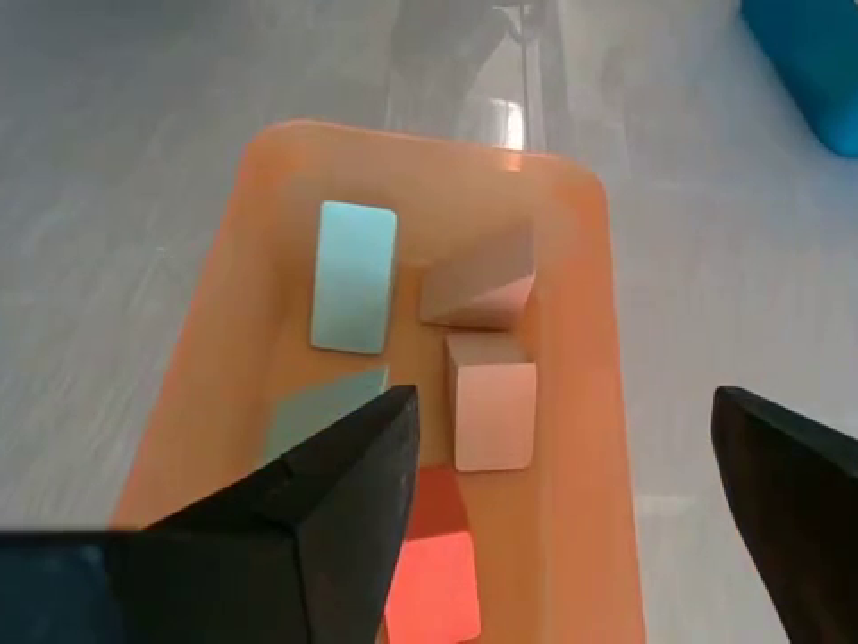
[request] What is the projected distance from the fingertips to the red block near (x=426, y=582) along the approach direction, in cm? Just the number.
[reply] 4.4
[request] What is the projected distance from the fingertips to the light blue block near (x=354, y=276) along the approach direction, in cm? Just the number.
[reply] 12.4
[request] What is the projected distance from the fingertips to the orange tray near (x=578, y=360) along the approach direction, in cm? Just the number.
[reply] 9.4
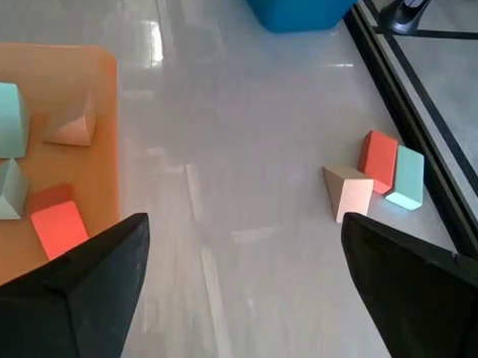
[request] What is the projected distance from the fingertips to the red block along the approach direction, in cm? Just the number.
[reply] 10.2
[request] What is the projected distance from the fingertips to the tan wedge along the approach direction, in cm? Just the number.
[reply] 15.7
